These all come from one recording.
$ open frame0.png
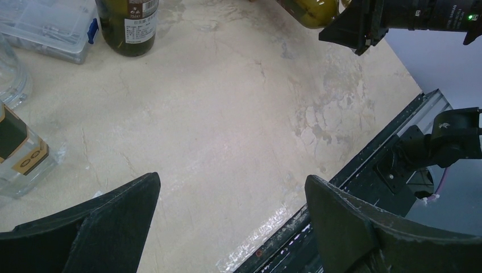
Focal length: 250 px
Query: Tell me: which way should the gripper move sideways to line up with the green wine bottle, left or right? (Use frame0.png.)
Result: Left
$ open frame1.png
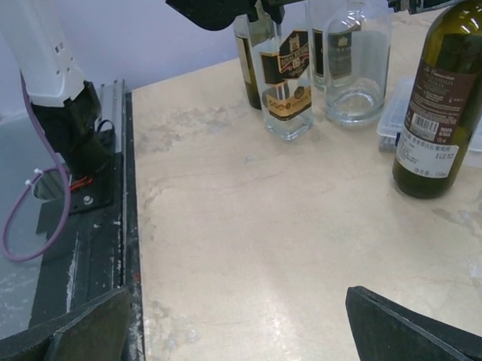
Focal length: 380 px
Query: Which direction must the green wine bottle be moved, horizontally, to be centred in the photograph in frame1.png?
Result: Left
